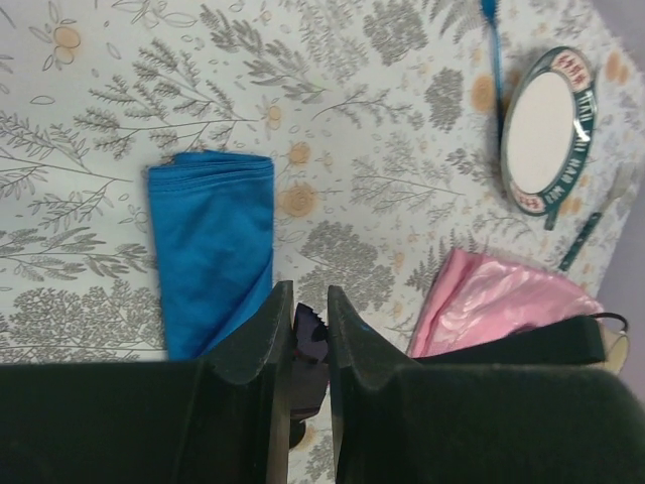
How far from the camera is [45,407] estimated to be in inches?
1.21

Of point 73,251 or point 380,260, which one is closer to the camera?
point 73,251

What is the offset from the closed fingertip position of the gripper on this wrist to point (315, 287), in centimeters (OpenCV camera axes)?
(0.3, 2.1, 22.2)

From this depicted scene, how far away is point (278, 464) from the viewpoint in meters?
0.079

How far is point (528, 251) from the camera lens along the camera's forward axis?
561 mm

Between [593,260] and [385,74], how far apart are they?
0.569m

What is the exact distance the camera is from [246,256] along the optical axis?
30.9 cm

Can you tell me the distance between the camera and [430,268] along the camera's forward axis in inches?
17.85

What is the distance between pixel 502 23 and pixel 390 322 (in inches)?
13.50

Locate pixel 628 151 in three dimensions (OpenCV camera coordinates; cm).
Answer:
(52.7, -15.8, 65.6)

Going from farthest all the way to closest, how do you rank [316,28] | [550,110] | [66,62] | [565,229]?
[565,229] → [550,110] → [316,28] → [66,62]

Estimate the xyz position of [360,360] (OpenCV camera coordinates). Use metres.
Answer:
(0.009, 0.022, 0.077)

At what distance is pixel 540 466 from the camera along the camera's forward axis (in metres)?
0.028

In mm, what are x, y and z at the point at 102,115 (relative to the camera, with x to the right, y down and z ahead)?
(-133, -82, 245)

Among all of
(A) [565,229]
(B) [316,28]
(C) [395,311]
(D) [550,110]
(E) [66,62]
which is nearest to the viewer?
(E) [66,62]

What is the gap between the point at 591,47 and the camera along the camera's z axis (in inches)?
20.44

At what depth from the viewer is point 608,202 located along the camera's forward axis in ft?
2.109

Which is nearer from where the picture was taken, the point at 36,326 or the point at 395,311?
the point at 36,326

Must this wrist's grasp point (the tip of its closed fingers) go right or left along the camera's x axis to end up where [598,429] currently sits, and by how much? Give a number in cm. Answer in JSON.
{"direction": "right", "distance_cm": 2.3}

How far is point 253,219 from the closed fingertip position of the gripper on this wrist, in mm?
165

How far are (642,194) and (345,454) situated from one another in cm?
91.6

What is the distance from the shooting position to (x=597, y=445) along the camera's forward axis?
0.096 feet

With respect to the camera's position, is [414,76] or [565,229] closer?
[414,76]

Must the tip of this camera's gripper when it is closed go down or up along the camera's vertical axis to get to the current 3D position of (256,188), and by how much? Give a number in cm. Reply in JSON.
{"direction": "up", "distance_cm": 6.1}

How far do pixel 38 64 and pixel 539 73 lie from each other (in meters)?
0.486

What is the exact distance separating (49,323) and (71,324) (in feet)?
0.040

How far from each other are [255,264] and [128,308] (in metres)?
0.097
